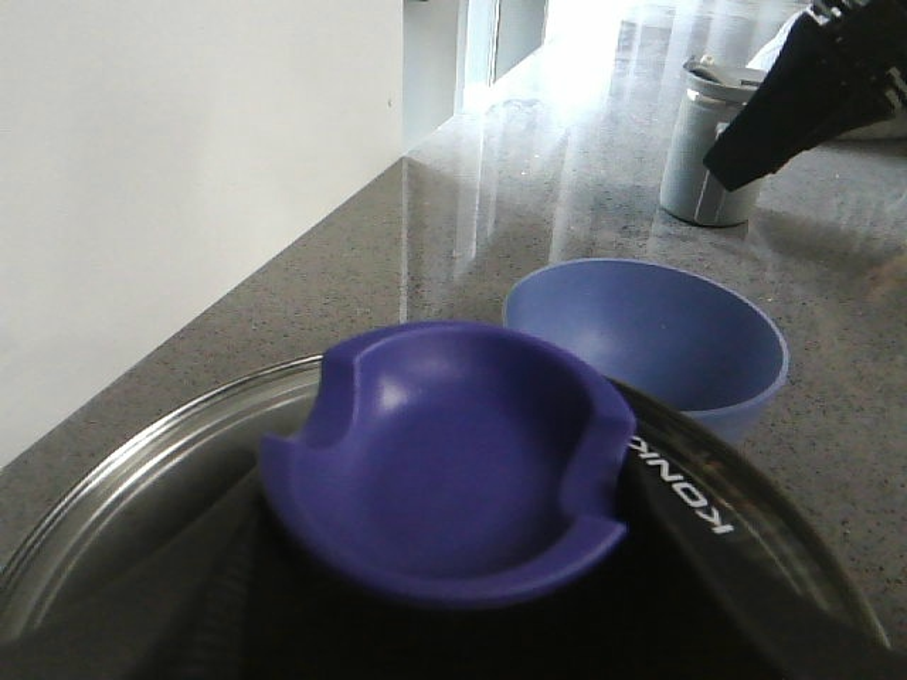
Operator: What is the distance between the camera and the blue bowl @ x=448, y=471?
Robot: approximately 114 millimetres
